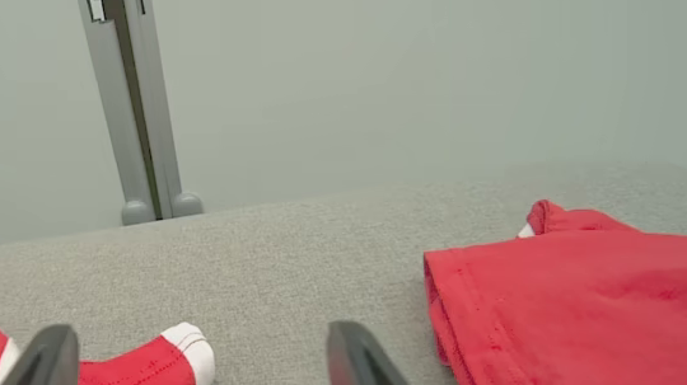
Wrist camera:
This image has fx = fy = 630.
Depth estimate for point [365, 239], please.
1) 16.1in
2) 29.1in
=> 1) 16.1in
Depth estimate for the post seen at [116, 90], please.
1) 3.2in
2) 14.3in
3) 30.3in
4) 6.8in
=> 3) 30.3in
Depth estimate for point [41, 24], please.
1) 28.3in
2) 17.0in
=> 1) 28.3in
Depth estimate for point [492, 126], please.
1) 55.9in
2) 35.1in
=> 2) 35.1in
